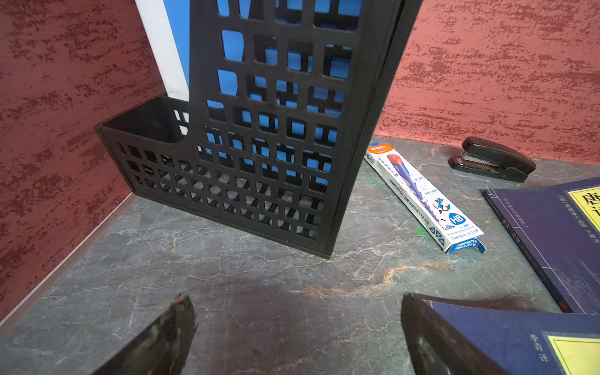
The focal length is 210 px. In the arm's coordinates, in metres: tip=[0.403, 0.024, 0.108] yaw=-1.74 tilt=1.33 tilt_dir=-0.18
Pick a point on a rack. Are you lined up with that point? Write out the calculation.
Rack: at (259, 146)
Where the gripper would land if lowered vertically: (289, 363)
Error right in the image ≈ -0.031 m
Error up in the image ≈ 0.105 m
Image right, in the arm's axes = (cos(yaw), sin(yaw)) = (cos(-1.74), sin(-1.74)) = (-0.168, -0.986)
Image up, in the arm's axes = (-sin(yaw), cos(yaw)) = (0.986, -0.168)
Move = error right · image right + error up · image up = -0.031 · (-0.168, -0.986) + 0.105 · (0.986, -0.168) = (0.109, 0.013) m
Target = tip + move = (0.403, 0.024) + (0.109, 0.013) = (0.512, 0.037) m
Distance to move = √(0.109² + 0.013²) = 0.110 m
Lined up (within 0.02 m)? 0.110 ≥ 0.02, so no
